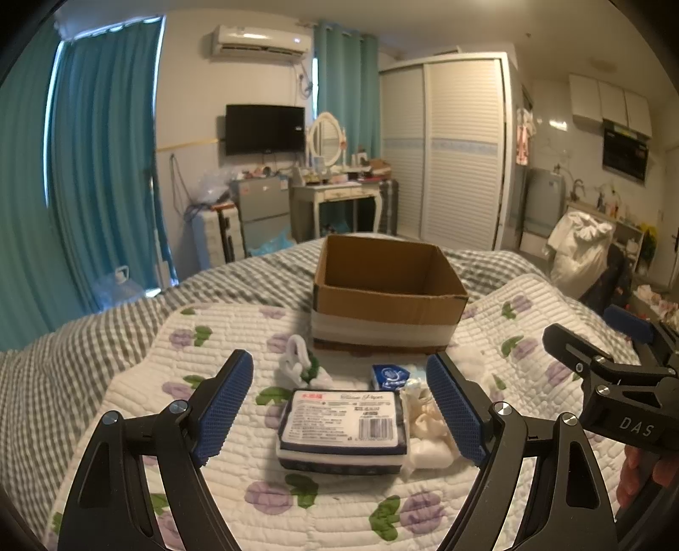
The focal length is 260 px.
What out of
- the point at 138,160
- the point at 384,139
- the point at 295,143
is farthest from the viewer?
the point at 384,139

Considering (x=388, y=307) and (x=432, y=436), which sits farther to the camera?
(x=388, y=307)

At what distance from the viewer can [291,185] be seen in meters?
2.141

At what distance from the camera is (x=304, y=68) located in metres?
1.808

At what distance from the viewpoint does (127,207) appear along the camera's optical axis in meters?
1.425

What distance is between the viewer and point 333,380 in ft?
1.073

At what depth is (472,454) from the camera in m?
0.063

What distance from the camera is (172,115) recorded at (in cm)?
136.0

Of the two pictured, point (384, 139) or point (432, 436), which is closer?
point (432, 436)

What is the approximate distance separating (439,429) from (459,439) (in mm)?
179

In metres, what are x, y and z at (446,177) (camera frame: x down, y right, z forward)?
(-1.010, 1.027, 2.154)

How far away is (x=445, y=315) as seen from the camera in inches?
13.41

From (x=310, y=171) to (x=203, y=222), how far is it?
1.060m

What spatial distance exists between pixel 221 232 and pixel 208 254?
0.585 feet

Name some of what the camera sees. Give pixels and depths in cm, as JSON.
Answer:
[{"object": "flat plastic-wrapped tissue pack", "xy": [342, 428], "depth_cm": 20.6}]

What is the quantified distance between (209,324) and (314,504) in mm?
307

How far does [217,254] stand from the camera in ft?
5.351

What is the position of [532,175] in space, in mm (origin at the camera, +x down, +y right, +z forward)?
(-1319, 2346, 2279)
